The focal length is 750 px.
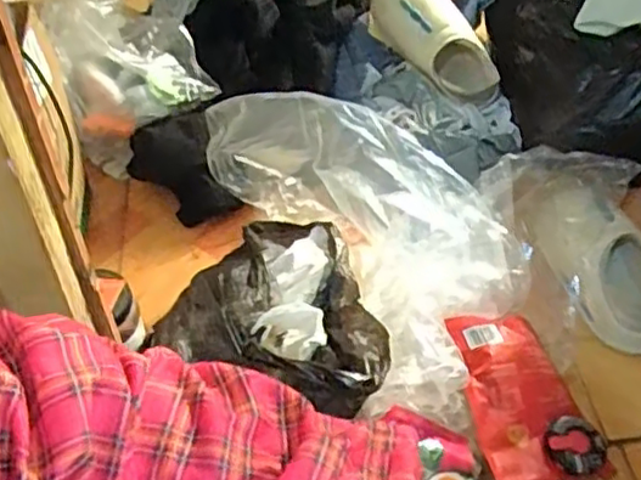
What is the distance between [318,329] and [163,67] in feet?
1.688

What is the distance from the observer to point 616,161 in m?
1.069

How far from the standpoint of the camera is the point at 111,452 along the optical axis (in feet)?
0.952

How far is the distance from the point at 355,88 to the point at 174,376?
967 millimetres

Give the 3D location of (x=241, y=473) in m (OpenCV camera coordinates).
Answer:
(-0.031, 0.091, 0.302)

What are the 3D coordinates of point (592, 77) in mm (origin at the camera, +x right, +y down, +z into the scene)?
(406, -243, 1103)

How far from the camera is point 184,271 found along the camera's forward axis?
114.9 centimetres

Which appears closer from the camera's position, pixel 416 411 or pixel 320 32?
pixel 416 411

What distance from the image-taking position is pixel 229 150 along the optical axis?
1.016 meters

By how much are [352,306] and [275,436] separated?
61.1 cm

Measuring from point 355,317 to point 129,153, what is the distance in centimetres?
51.8

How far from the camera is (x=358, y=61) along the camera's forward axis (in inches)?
48.05

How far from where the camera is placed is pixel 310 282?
0.974m

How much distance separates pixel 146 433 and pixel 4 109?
34.5 cm

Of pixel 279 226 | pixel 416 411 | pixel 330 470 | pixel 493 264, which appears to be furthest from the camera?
pixel 279 226

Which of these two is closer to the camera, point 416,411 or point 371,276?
point 416,411

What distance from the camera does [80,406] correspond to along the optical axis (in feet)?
0.914

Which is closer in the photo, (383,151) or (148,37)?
(383,151)

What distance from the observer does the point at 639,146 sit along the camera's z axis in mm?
1103

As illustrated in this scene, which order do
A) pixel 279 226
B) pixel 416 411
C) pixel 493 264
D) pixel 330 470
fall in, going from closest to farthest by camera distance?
pixel 330 470 < pixel 416 411 < pixel 493 264 < pixel 279 226

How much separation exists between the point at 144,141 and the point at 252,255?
0.299m

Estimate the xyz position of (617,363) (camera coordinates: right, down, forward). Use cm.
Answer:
(39.3, 16.3, 100.3)

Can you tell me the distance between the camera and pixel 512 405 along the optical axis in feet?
2.942
